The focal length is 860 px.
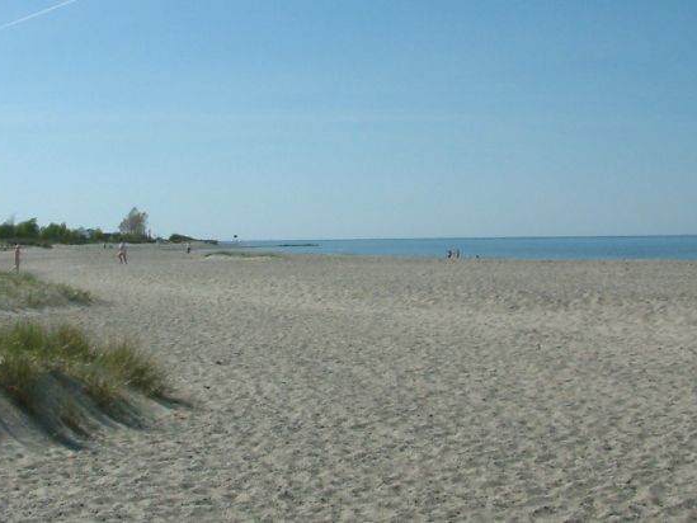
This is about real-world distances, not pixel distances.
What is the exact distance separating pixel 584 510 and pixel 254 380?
15.7ft

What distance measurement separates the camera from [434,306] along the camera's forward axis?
18937 millimetres

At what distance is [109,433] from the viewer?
6.66m

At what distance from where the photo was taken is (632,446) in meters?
6.76

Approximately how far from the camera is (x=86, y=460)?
594 cm

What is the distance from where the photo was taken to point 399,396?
8.67m

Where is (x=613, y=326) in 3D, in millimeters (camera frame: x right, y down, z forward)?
(4642, 1148, 15375)

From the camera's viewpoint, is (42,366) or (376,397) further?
(376,397)

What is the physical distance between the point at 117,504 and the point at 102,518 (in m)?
0.24

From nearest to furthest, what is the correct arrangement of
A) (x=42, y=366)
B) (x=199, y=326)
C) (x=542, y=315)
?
(x=42, y=366) < (x=199, y=326) < (x=542, y=315)

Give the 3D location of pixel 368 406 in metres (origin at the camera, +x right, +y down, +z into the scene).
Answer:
(0.19, 1.37, 8.13)

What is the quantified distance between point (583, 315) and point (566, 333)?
2.74 meters

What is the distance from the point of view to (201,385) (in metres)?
8.95

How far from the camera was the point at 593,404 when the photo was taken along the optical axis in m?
8.42

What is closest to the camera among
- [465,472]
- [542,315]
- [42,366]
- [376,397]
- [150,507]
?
[150,507]

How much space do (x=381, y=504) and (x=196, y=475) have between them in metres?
1.30

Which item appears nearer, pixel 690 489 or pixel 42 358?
pixel 690 489

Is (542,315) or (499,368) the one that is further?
(542,315)

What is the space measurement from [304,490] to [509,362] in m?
5.99

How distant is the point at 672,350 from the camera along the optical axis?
12.3 meters

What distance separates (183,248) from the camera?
78.7 meters

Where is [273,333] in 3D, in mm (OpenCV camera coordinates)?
(-1188, 1135, 13573)

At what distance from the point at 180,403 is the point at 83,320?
7702mm
